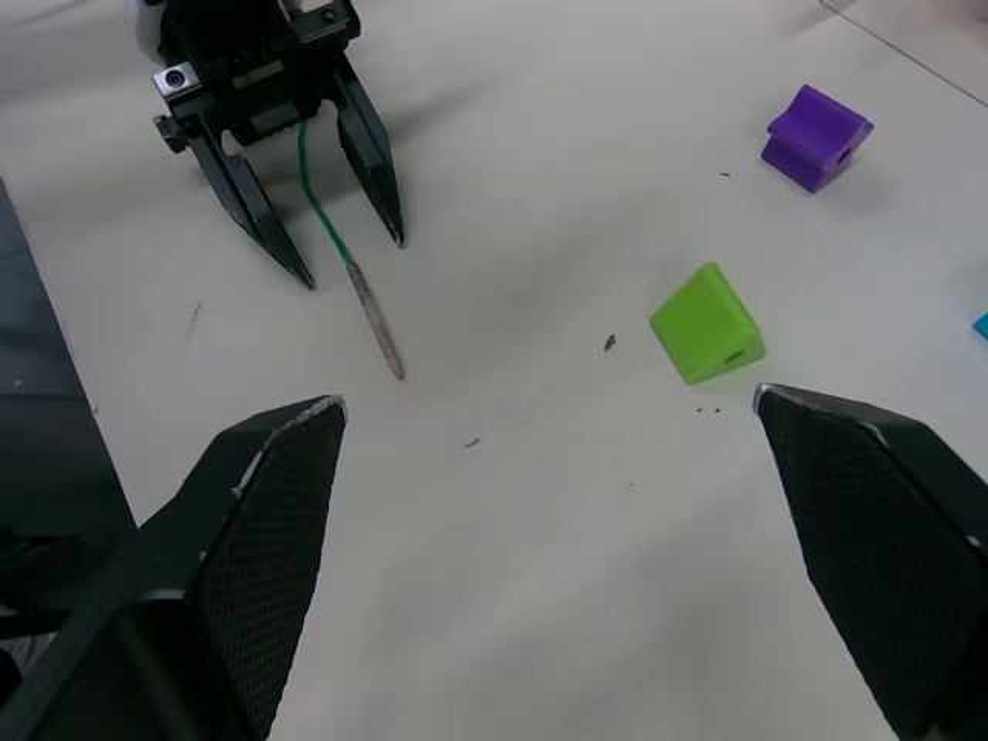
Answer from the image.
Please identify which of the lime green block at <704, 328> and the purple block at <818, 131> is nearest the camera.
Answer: lime green block
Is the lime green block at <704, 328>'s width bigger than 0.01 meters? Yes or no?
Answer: yes
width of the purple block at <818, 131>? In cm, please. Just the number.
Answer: 3.5
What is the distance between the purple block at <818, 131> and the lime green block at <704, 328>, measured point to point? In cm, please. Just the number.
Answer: 11.2
